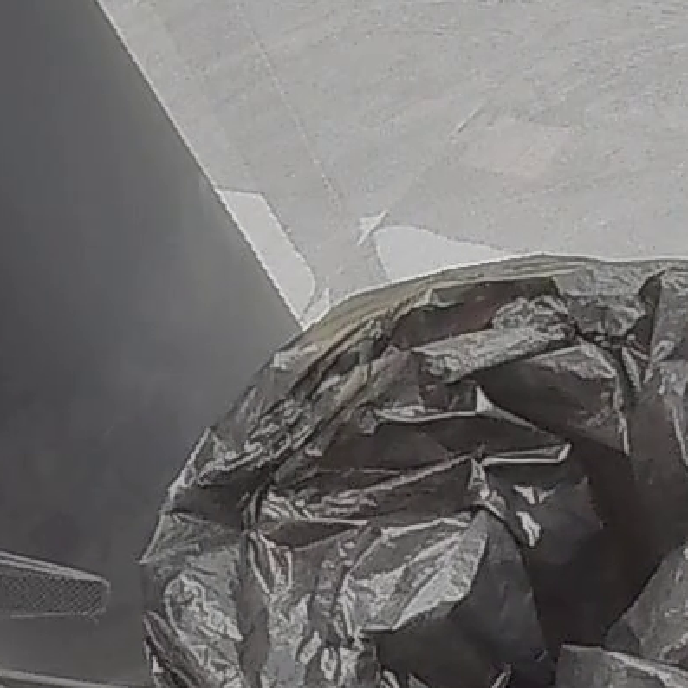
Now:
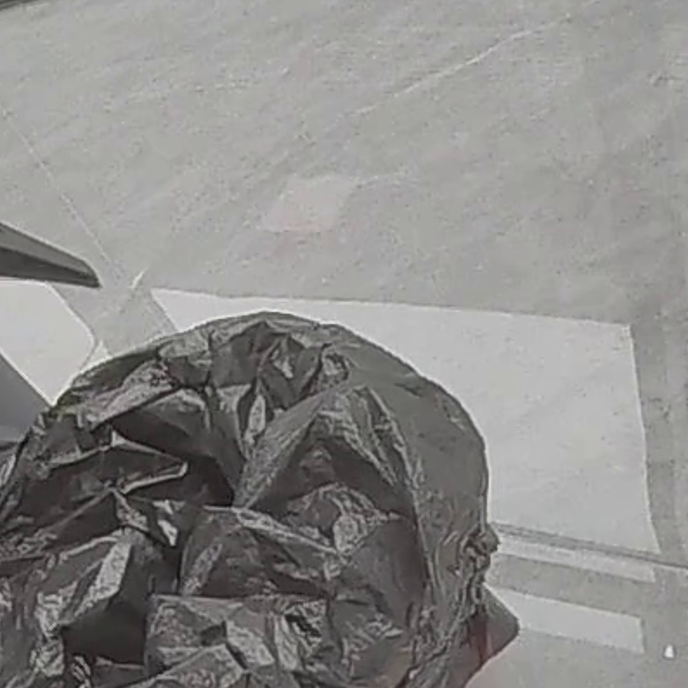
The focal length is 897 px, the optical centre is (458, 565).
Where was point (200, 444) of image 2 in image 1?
[598, 425]
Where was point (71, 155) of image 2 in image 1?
[327, 52]
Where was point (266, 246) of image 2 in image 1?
[553, 181]
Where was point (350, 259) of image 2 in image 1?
[658, 210]
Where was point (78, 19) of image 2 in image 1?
out of view
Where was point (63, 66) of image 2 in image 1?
out of view
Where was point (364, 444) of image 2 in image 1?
out of view
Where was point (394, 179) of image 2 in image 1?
out of view
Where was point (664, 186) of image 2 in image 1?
out of view
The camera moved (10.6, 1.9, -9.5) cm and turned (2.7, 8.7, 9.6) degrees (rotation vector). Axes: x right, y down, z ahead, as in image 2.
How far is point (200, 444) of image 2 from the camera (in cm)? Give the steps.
In image 1: (598, 425)
Lens distortion: too large to triangulate
Depth ≈ 38.0 cm
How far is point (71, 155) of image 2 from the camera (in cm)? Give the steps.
In image 1: (327, 52)
Lens distortion: too large to triangulate
Depth ≈ 104.1 cm
